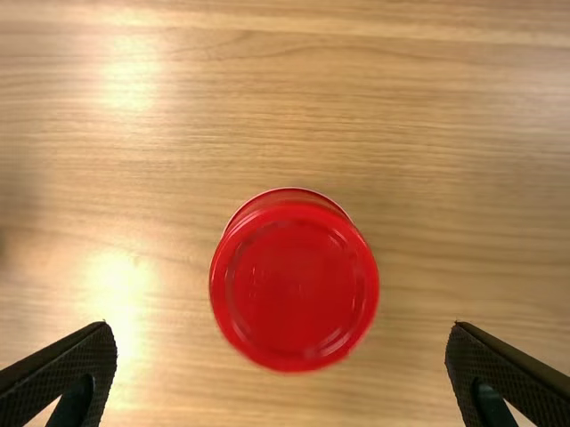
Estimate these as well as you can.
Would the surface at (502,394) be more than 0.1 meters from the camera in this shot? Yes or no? No.
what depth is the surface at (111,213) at Approximately 0.241 meters.
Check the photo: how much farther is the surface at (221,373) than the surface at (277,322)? I'd say 0.111 meters.
